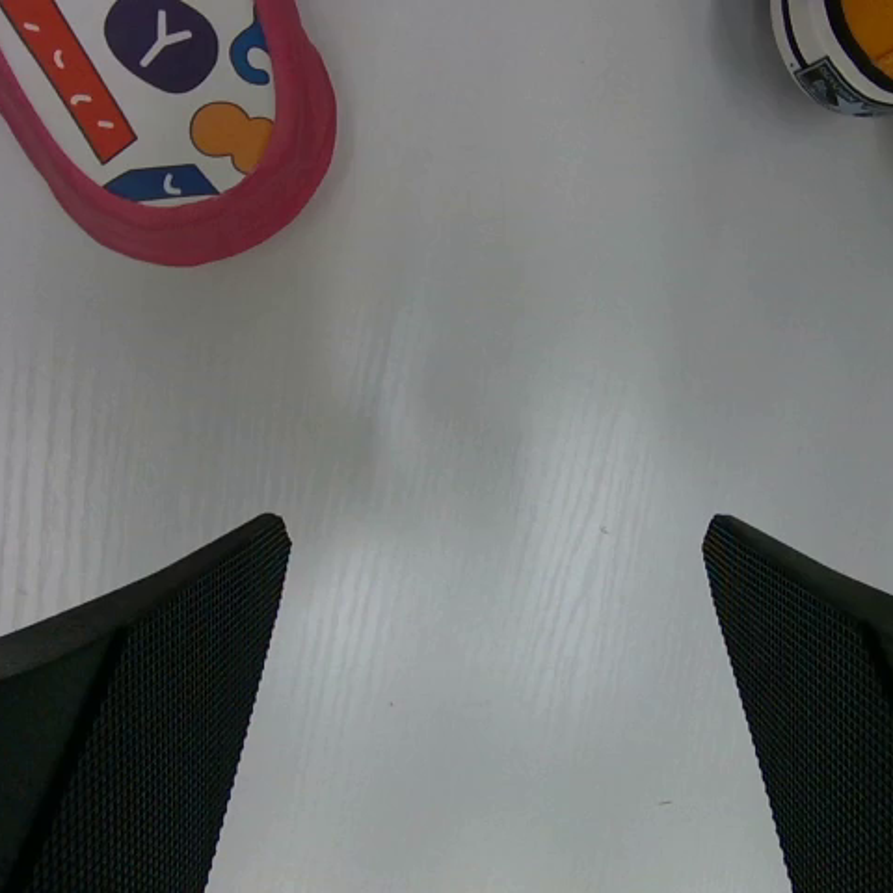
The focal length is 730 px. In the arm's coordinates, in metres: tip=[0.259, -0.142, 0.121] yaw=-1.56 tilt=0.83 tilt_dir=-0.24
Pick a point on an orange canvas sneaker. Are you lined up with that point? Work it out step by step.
Orange canvas sneaker: at (867, 56)
Going straight down, the gripper lands at: (415, 477)
Error right in the image ≈ 0.122 m
Error up in the image ≈ 0.128 m
Image right, in the arm's axes = (cos(yaw), sin(yaw)) = (cos(-1.56), sin(-1.56)) = (0.011, -1.000)
Image up, in the arm's axes = (-sin(yaw), cos(yaw)) = (1.000, 0.011)
Move = error right * image right + error up * image up = 0.122 * (0.011, -1.000) + 0.128 * (1.000, 0.011) = (0.129, -0.121) m
New position = tip + move = (0.259, -0.142) + (0.129, -0.121) = (0.388, -0.263) m
Length of the move = sqrt(0.129^2 + (-0.121)^2) = 0.177 m
Lined up (within 0.02 m)? 0.177 >= 0.02, so no
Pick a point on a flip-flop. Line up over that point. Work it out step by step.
Flip-flop: at (181, 144)
Going straight down, the gripper lands at: (415, 477)
Error right in the image ≈ -0.067 m
Error up in the image ≈ 0.094 m
Image right, in the arm's axes = (cos(yaw), sin(yaw)) = (cos(-1.56), sin(-1.56)) = (0.011, -1.000)
Image up, in the arm's axes = (-sin(yaw), cos(yaw)) = (1.000, 0.011)
Move = error right * image right + error up * image up = -0.067 * (0.011, -1.000) + 0.094 * (1.000, 0.011) = (0.093, 0.068) m
New position = tip + move = (0.259, -0.142) + (0.093, 0.068) = (0.352, -0.074) m
Length of the move = sqrt(0.093^2 + 0.068^2) = 0.115 m
Lined up to begin with (within 0.02 m)? 0.115 >= 0.02, so no
